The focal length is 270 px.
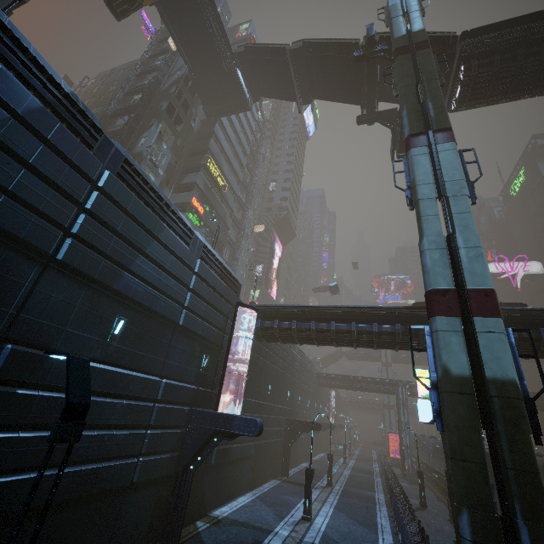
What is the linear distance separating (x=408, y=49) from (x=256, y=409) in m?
27.4

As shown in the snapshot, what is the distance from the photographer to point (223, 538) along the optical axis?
12.2m

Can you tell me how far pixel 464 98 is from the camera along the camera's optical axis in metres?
20.4

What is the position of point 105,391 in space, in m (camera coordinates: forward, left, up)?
(9.00, 5.50, -3.95)

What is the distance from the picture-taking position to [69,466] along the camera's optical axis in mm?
7977

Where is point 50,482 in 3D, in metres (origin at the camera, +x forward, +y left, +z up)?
(7.38, 6.01, -5.71)

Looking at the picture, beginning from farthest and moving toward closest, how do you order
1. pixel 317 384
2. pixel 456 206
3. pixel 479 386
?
pixel 317 384 > pixel 456 206 > pixel 479 386

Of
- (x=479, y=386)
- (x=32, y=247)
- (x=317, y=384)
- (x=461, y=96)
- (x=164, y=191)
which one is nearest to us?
(x=32, y=247)

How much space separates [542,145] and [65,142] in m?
110

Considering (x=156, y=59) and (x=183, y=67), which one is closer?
(x=183, y=67)

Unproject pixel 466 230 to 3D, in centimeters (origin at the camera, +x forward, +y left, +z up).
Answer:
(1109, -792, 168)

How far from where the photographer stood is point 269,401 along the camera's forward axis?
24.4 metres

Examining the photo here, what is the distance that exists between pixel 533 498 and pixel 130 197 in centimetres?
1527

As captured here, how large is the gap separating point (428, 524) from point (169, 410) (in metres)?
19.8

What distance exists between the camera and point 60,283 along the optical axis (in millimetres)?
7969

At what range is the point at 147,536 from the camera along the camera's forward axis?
1076 cm

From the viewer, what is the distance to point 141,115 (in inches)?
1078

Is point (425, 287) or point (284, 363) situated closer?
point (425, 287)

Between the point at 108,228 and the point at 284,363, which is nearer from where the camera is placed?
the point at 108,228

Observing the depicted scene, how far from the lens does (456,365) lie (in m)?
8.98

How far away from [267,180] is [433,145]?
57.9 metres

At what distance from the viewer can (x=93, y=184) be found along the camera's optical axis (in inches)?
359

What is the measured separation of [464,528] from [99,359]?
11.8 metres
